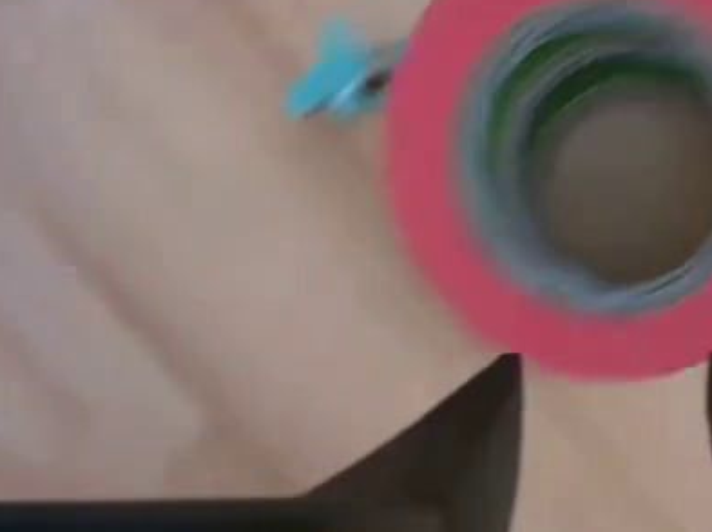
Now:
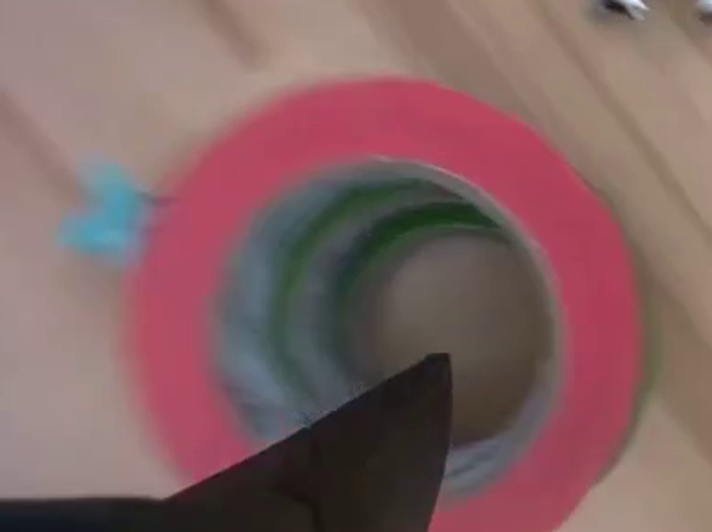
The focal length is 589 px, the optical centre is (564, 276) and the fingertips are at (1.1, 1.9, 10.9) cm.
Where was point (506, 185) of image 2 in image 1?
out of view
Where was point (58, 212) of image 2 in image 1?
[280, 84]
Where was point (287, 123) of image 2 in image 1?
out of view
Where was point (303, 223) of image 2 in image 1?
[521, 66]
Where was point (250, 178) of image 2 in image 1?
[484, 20]
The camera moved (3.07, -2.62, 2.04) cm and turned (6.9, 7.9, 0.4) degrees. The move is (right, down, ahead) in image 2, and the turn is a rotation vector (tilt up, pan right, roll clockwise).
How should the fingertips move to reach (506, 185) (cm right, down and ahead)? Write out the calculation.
In image 1: out of view, so can't triangulate
Depth by eye ≈ 13.6 cm
Right of the camera = (x − centre x) × depth / focal length = (506 − 564) × 13.6 / 589 = -1.3 cm
Down from the camera = (y − centre y) × depth / focal length = (185 − 276) × 13.6 / 589 = -2.1 cm
Offset = (right, down, depth) − fingertips = (-1.3, -2.1, 13.6) − (1.1, 1.9, 10.9) = (-2.4, -4.0, 2.7) cm
Would closing now pinch that exact spot? no
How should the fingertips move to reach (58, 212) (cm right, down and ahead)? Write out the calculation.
In image 1: (280, 84)
Lens distortion: small
Without the rotation = (280, 84) rotated by (-6.9, -7.9, -0.4) degrees = (182, 150)
Disparity in x = 182 − 58 = 124 px
Pixels from centre = 182 − 564 = -382 px
Depth = (focal length × move right − pixels from centre × move ahead) / disparity = (589 × 3.07 − (-382) × 2.04) / 124 = (1808.23 − (-779.28)) / 124 = 2587.51 / 124 = 20.9 cm
Right of the camera ≈ -18.2 cm
Down from the camera ≈ -2.3 cm
Offset = (right, down, depth) − fingertips = (-18.2, -2.3, 20.9) − (1.1, 1.9, 10.9) = (-19.3, -4.2, 10.0) cm
Would closing now pinch that exact spot? no
